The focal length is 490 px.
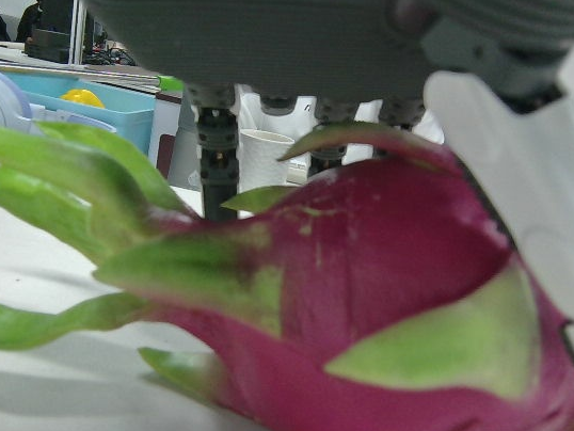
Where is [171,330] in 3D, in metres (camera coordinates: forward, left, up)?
(0.219, 0.052, -0.051)

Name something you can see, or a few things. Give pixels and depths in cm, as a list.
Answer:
- dragon fruit [364,316]: 10.8 cm

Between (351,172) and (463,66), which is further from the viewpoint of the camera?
(351,172)

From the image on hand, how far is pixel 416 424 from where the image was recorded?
0.123 m

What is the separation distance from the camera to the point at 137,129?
644mm

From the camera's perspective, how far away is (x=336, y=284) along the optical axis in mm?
110

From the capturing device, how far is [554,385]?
0.109 m

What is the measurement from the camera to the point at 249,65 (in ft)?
0.292

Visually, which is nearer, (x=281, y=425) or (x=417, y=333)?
(x=417, y=333)

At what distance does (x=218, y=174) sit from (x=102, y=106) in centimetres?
65.7

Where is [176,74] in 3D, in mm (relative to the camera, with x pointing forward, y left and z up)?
(94, 21, 27)

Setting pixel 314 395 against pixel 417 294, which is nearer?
pixel 417 294

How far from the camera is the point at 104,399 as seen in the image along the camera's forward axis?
0.556 feet

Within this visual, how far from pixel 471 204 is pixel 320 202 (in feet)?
0.113

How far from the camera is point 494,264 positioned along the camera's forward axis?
4.19 inches

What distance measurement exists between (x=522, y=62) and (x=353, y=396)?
88 mm

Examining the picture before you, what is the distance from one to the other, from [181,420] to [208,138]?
0.314 feet

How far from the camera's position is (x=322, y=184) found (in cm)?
12.5
